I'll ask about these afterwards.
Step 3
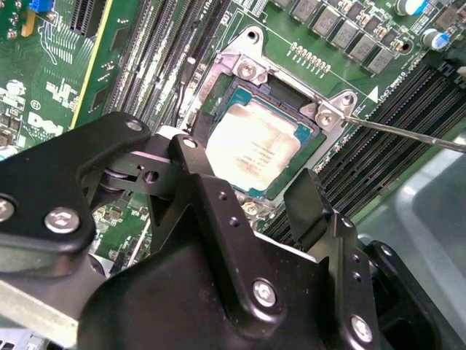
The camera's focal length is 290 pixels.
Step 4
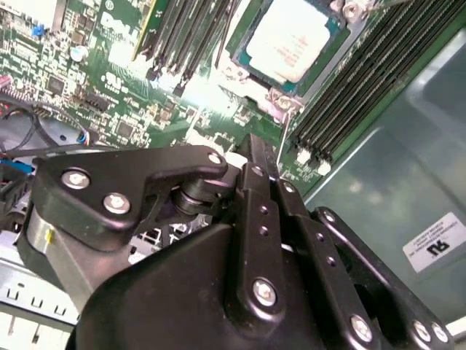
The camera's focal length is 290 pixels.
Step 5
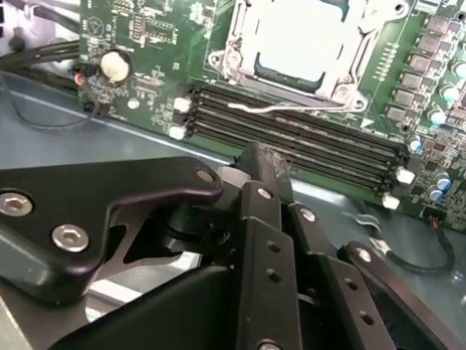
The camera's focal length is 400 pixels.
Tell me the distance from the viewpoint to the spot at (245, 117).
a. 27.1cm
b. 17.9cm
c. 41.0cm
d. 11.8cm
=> a
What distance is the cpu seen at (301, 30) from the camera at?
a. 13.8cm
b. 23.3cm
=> b
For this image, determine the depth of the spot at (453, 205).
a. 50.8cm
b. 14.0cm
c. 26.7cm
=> c
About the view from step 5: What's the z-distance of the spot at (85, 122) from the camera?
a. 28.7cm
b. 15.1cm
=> a
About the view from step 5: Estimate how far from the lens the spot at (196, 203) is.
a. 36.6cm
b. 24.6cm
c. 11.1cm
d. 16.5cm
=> c
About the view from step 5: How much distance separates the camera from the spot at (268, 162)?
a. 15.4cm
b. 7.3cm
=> a
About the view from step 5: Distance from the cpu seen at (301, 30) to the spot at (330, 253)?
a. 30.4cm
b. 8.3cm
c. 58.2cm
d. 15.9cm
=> d
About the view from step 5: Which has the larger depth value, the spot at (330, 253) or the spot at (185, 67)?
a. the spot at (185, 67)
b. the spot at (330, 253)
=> a
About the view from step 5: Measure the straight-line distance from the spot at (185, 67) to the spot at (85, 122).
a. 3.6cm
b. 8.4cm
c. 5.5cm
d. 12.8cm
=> b
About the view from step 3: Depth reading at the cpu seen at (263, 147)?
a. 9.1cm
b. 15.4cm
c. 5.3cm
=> b
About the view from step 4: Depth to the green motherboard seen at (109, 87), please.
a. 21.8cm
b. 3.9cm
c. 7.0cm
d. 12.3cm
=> a
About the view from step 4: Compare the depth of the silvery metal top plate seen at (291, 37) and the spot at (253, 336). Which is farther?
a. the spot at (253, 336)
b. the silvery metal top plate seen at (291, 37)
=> b
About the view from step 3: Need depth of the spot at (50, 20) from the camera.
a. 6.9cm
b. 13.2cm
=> b
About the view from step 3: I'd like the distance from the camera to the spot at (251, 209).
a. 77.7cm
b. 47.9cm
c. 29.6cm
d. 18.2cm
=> d
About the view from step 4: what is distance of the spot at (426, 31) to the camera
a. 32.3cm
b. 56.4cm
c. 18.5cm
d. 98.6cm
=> c
